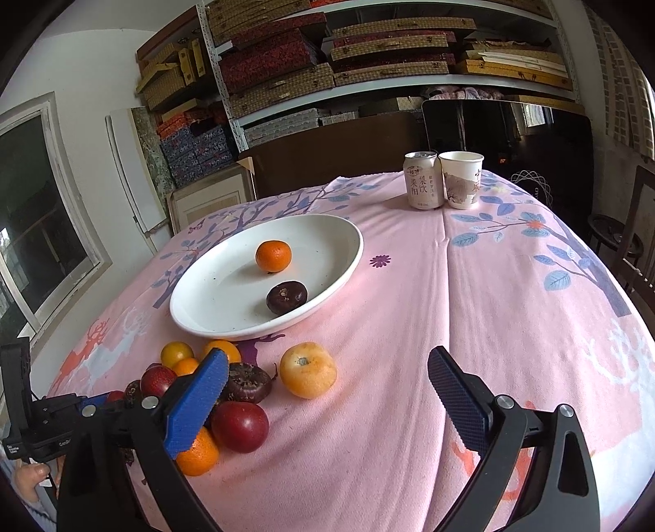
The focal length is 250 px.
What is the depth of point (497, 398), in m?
0.063
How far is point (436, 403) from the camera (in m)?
0.144
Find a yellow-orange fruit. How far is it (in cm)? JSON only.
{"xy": [308, 370], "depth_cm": 16.6}
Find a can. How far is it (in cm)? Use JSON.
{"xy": [424, 180], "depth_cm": 35.0}
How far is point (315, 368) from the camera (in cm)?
16.8
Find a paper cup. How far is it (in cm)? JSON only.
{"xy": [461, 179], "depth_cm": 31.8}
